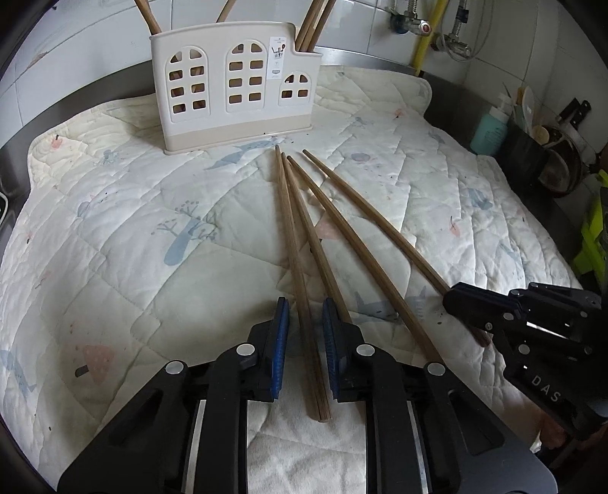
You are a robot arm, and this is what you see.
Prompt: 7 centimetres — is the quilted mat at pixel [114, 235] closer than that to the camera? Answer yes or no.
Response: No.

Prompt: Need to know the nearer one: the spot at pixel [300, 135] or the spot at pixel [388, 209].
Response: The spot at pixel [388, 209].

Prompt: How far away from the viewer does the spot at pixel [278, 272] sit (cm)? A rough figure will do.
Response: 14 centimetres.

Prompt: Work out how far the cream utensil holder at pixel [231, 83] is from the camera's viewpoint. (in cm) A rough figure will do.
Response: 19 centimetres.

